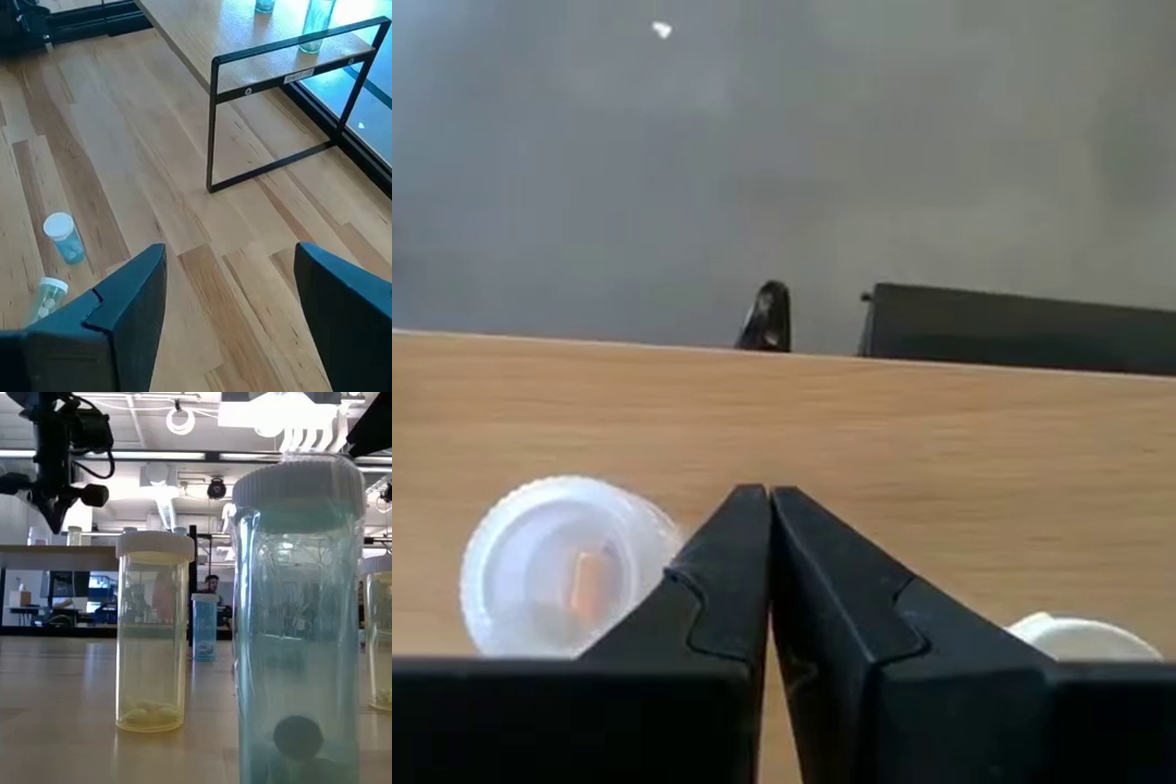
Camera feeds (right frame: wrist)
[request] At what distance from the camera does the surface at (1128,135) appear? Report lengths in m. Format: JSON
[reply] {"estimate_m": 1.295}
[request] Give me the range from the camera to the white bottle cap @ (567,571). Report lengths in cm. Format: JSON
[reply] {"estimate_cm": 10.6}
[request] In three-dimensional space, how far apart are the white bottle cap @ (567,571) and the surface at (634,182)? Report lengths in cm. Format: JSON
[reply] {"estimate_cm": 130.1}
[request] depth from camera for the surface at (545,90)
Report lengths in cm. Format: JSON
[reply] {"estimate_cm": 138.8}
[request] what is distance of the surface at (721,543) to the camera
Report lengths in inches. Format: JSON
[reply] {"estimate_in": 3.2}
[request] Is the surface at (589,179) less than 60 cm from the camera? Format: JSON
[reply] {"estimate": false}
